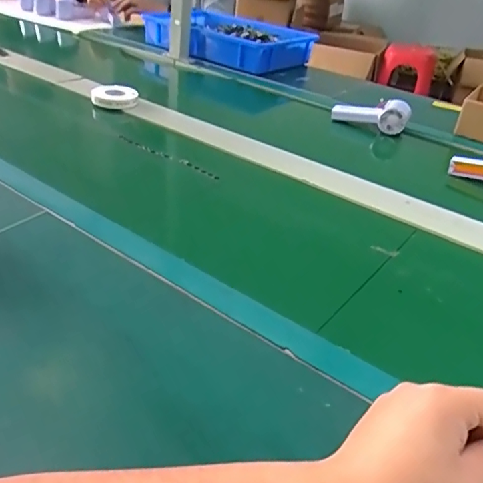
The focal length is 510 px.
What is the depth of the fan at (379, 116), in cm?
103.7
